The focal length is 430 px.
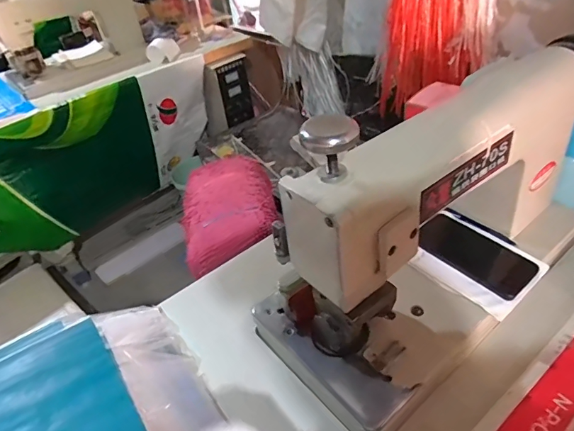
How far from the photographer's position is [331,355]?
21.34 inches

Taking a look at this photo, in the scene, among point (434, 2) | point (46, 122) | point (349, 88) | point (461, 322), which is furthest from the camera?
point (349, 88)

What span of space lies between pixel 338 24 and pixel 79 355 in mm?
1319

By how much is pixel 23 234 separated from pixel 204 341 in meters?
1.24

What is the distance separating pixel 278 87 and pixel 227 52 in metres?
0.34

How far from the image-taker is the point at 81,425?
0.48m

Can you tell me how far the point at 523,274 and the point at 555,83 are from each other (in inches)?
10.62

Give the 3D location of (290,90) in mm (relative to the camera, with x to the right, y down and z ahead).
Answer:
(17, -521, 1818)

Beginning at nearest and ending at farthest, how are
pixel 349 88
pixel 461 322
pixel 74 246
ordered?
pixel 461 322 < pixel 349 88 < pixel 74 246

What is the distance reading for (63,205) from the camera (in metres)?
1.58

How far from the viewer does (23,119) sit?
1321 mm

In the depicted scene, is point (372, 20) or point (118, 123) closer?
point (372, 20)

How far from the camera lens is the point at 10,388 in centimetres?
51.6

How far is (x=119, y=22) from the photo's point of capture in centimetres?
158.0

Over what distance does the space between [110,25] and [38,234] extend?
792 mm

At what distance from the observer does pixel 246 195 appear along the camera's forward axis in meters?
1.19

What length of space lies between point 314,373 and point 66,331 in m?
0.33

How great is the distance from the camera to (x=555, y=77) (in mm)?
584

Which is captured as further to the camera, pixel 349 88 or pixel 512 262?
pixel 349 88

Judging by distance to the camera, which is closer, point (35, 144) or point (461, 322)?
point (461, 322)

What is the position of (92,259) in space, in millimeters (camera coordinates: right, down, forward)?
(-746, 171, 1695)

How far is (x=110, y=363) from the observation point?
54.6cm

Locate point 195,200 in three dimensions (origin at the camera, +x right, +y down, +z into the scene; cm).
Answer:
(-25.6, -4.3, 123.5)
